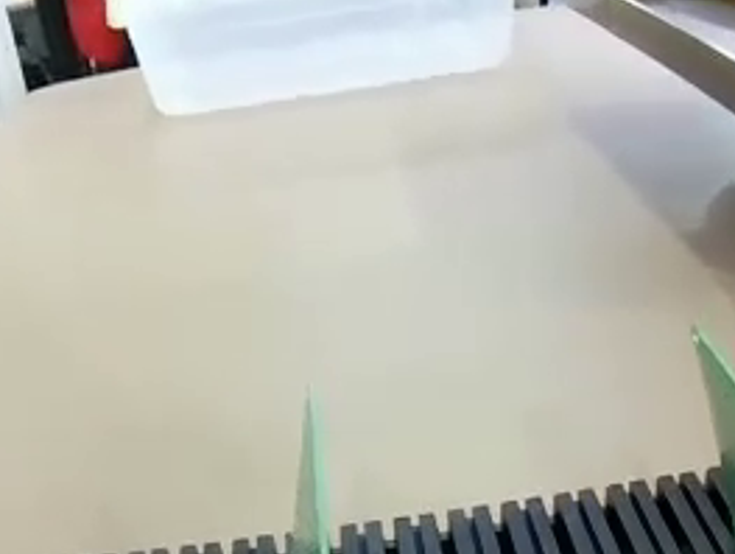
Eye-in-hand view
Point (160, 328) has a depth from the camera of 44.4 centimeters.
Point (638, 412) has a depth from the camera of 33.6 centimeters.
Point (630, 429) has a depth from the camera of 32.8 centimeters.
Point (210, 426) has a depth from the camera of 36.1 centimeters.
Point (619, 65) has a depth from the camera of 77.5 centimeters.
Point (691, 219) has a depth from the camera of 48.7 centimeters.
